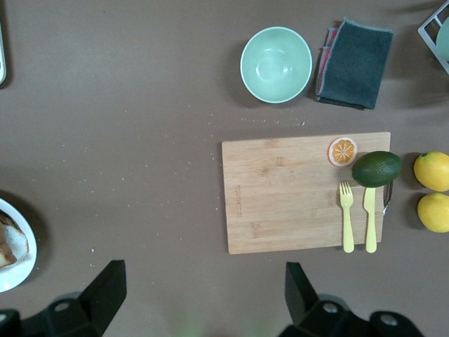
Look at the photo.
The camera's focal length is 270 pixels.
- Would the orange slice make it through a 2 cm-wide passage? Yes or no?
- No.
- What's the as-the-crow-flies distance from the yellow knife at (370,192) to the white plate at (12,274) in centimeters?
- 74.0 cm.
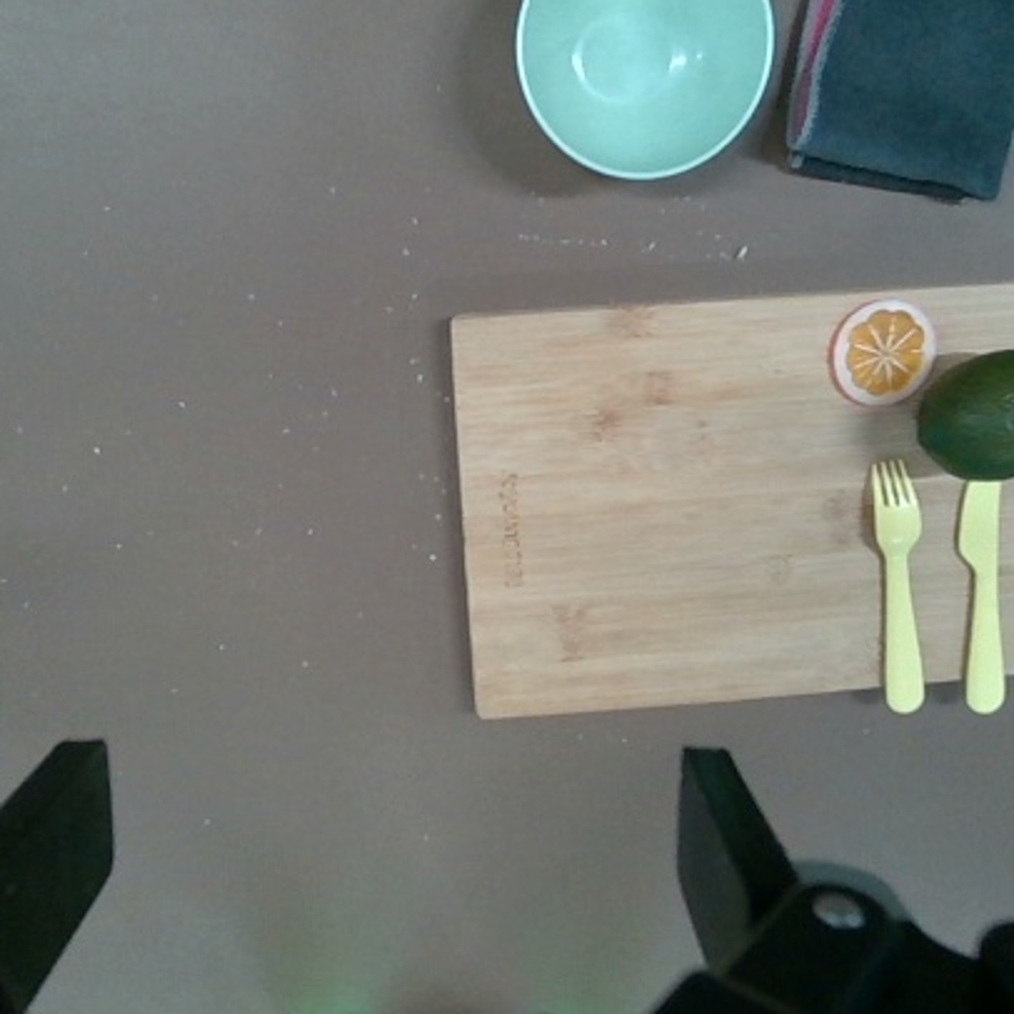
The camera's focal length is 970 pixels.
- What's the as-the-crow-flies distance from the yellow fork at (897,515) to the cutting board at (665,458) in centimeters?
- 13.3 cm.
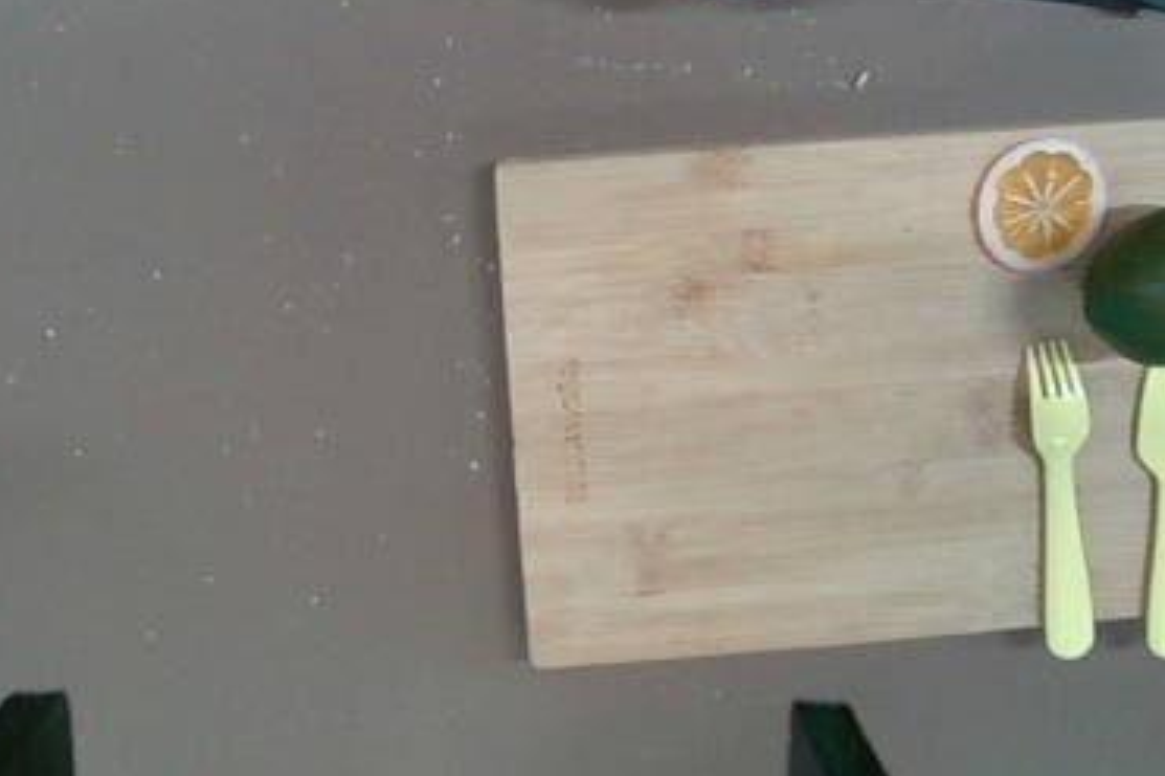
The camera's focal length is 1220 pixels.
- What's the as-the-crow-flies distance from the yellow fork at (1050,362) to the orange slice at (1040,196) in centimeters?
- 7.5 cm.
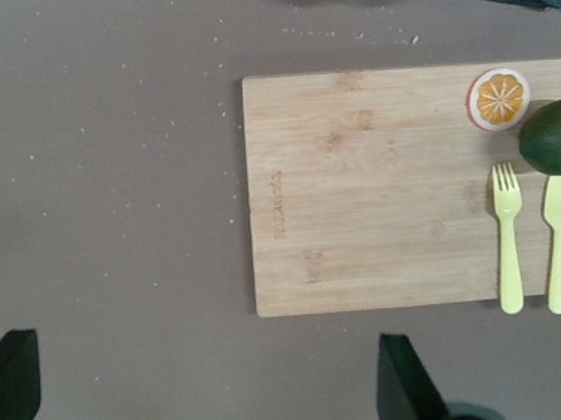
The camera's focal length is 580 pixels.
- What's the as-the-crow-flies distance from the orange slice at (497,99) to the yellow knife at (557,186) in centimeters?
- 10.8 cm.
